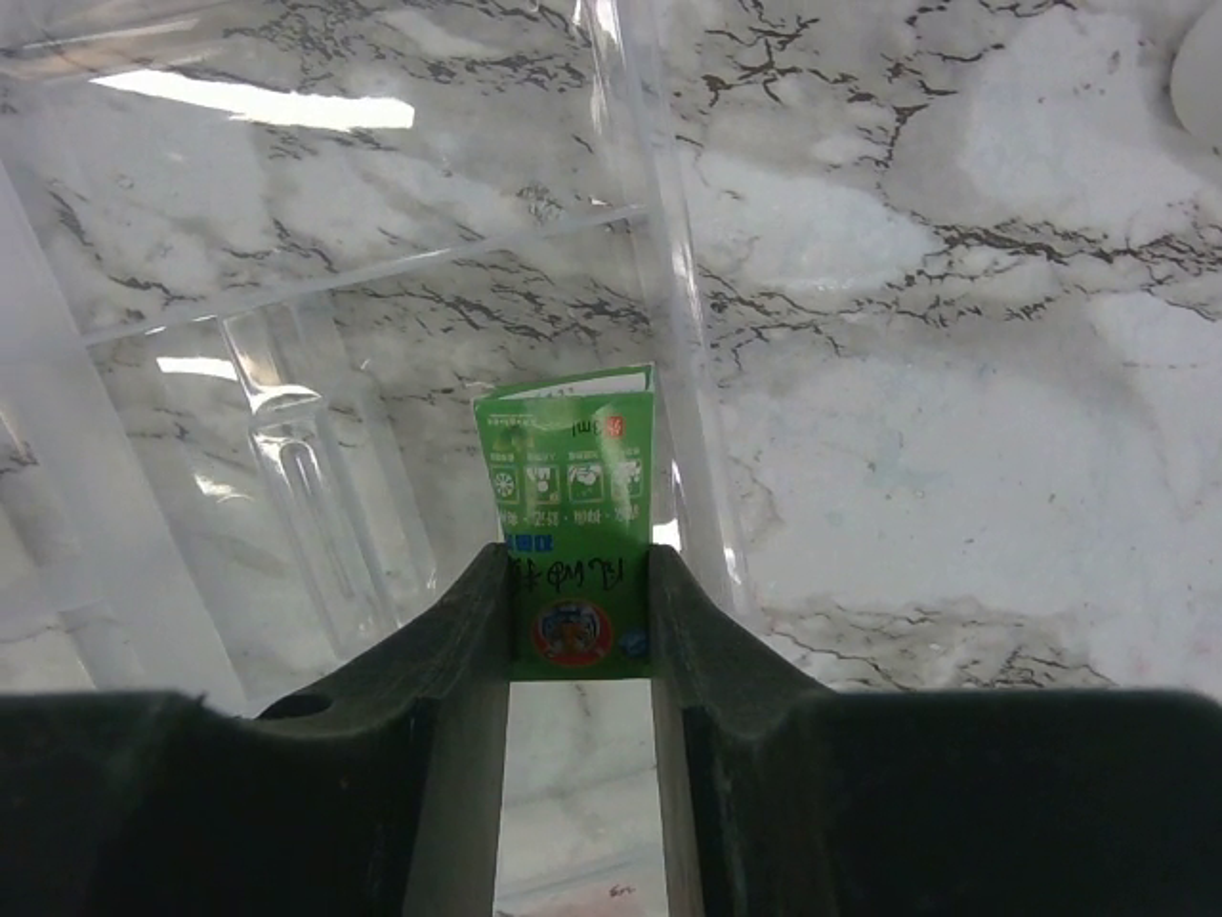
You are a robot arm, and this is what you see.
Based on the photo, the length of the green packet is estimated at 0.056 m.
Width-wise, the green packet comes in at 0.027 m.
